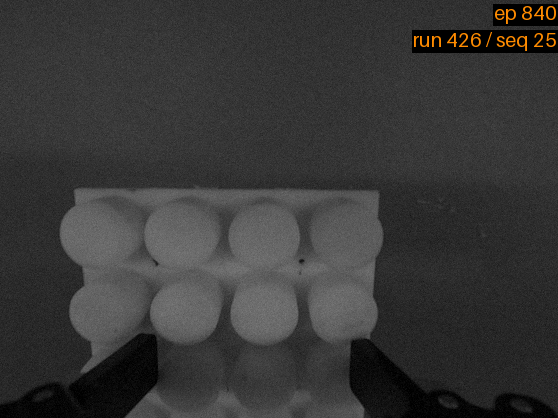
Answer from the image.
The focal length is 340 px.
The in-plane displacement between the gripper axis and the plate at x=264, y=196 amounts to 0.4 centimeters right and 6.8 centimeters up.
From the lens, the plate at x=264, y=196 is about 13.5 centimeters away.
